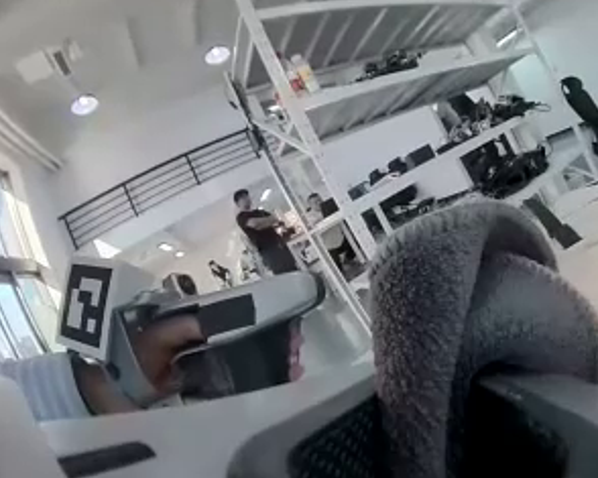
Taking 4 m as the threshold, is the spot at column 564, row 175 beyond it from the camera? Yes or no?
no
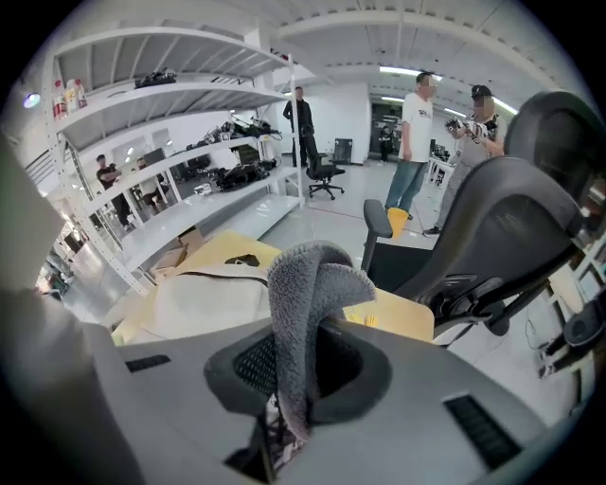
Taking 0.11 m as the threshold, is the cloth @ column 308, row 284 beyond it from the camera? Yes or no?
no
